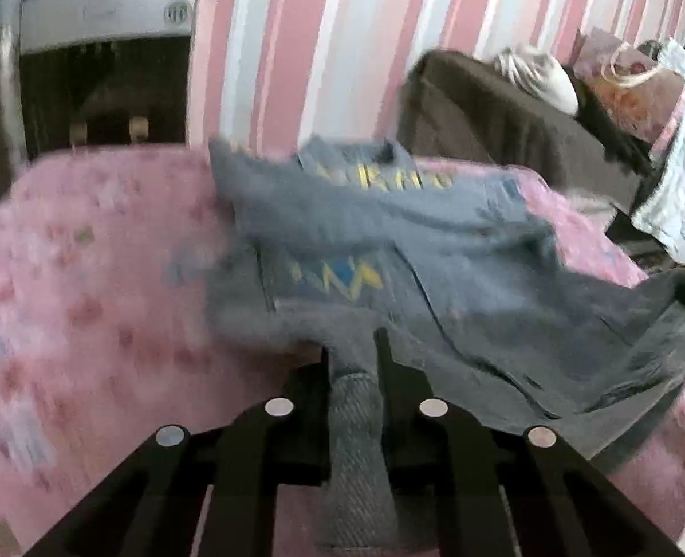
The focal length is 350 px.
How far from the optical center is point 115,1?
348mm

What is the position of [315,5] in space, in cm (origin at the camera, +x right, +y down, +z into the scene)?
(-7.5, -70.2, 71.7)

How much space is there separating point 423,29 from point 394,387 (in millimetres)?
1087

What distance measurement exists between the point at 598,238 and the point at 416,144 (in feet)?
2.097

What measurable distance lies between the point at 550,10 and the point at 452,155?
2.638 feet

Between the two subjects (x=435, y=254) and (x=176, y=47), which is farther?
(x=176, y=47)

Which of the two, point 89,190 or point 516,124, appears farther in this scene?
point 516,124

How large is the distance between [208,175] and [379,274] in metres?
0.268

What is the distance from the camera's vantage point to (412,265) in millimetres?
337

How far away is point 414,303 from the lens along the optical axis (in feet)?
1.014

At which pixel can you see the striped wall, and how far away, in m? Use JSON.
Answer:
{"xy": [330, 1], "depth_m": 0.718}

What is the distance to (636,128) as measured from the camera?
2.853 feet

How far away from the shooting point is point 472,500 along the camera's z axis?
0.051 m

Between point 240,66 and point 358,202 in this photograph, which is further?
point 240,66

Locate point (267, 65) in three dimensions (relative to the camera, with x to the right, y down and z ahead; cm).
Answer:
(-20.3, -56.0, 80.1)

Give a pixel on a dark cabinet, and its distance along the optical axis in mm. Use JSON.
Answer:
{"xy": [107, 75], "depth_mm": 440}

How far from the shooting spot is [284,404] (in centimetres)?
8.3

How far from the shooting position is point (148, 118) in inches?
21.92

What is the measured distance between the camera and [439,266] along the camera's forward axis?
13.55 inches

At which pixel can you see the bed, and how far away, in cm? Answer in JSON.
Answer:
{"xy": [67, 287], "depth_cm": 24.4}
